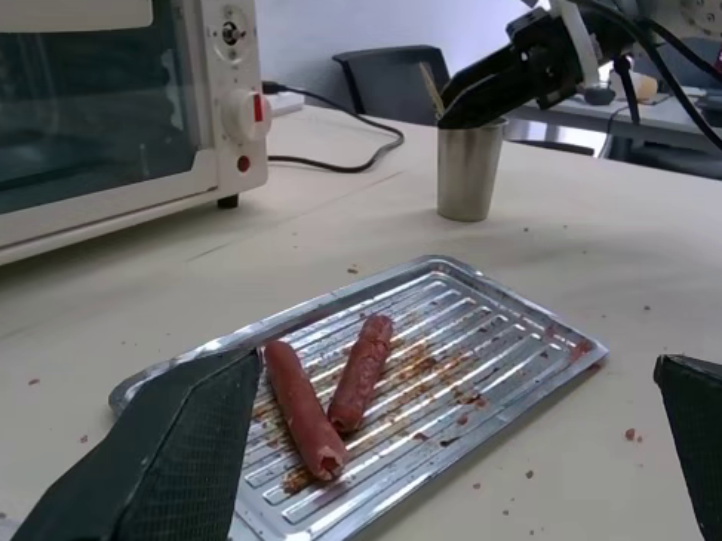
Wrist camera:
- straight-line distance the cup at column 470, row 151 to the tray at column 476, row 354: 23 cm
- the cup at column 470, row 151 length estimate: 8 cm
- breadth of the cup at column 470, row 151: 5 cm
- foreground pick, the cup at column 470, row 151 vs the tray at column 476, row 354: the tray
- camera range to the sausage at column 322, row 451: 23 cm
